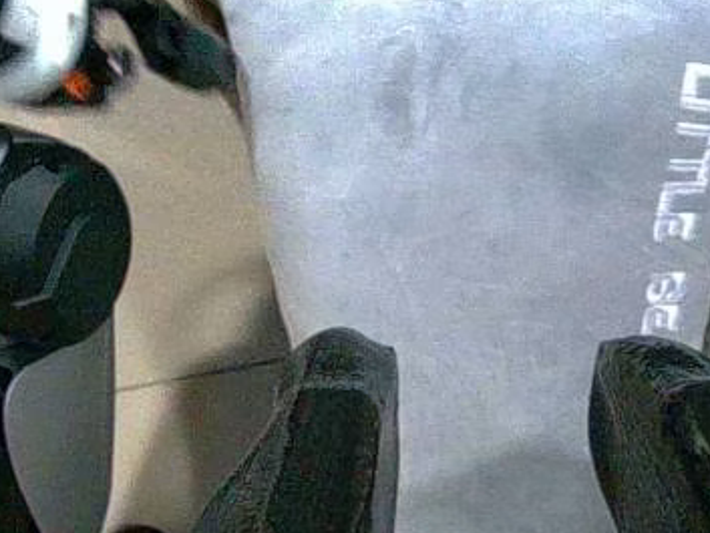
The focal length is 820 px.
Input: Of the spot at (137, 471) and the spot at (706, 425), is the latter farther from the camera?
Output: No.
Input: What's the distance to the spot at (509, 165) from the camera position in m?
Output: 0.346
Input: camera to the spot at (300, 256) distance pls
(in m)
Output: 0.380
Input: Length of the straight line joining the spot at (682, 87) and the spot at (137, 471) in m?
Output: 0.477
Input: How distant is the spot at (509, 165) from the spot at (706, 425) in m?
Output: 0.286
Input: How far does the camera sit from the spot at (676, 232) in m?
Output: 0.344
